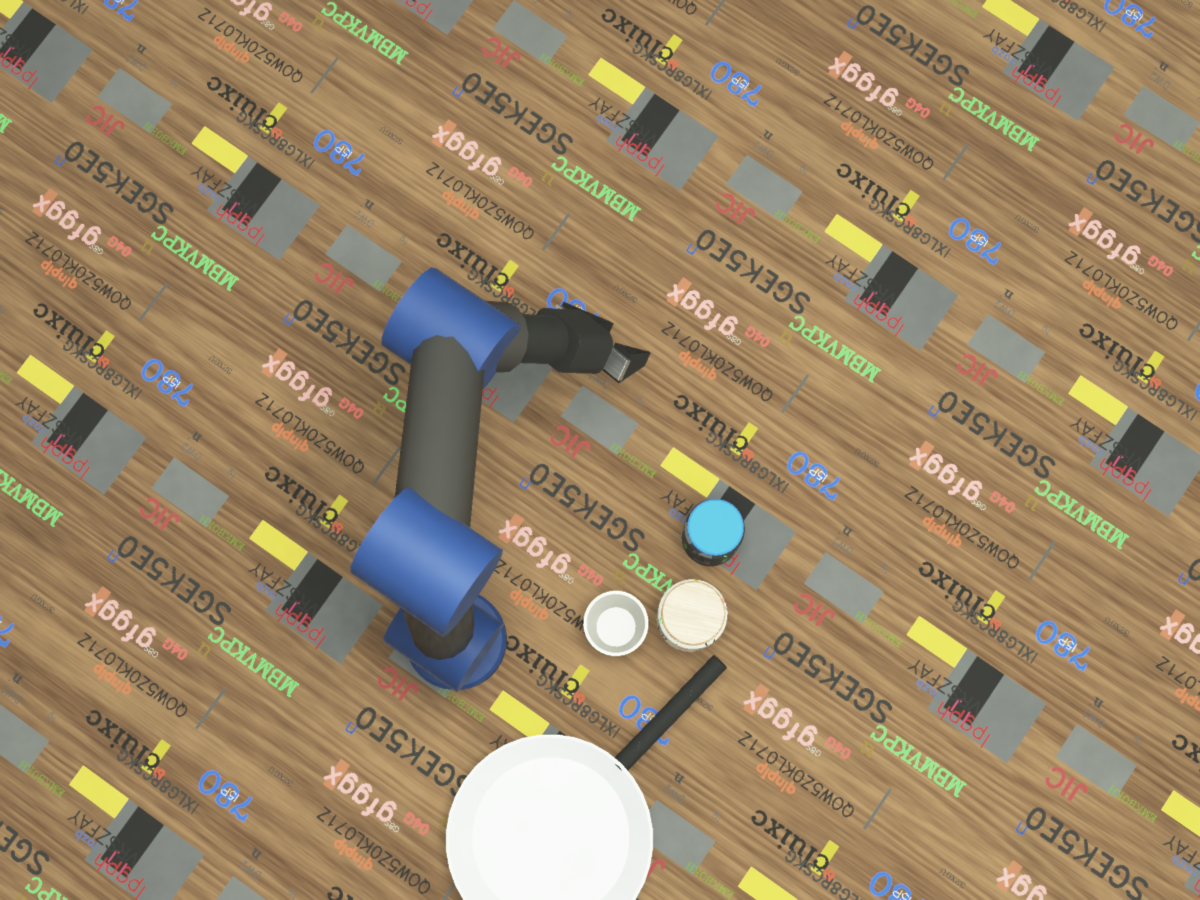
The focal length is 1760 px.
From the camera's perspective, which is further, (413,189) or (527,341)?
(413,189)

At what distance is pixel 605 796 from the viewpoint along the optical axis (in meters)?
2.09

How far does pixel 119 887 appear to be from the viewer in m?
2.08

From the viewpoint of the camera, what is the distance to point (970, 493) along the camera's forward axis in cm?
214.5

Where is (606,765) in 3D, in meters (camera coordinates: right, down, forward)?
(0.008, 0.371, 2.071)

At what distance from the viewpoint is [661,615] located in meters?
2.02

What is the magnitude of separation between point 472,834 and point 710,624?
38.3cm

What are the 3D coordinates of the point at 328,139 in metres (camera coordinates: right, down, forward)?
(-0.343, -0.392, 2.224)

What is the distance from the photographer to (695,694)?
2046 millimetres

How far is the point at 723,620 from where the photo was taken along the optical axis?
2.02 metres

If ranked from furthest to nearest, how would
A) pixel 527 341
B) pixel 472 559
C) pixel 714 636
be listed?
pixel 714 636 → pixel 527 341 → pixel 472 559

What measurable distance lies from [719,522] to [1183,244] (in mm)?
701

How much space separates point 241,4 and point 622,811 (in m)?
1.12

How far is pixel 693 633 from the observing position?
2013 mm

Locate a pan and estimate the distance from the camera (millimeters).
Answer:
(560, 815), 2086 millimeters

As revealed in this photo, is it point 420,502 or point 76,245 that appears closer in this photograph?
point 420,502

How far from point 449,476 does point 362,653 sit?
2.057 feet

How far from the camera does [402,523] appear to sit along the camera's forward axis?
1.50 metres
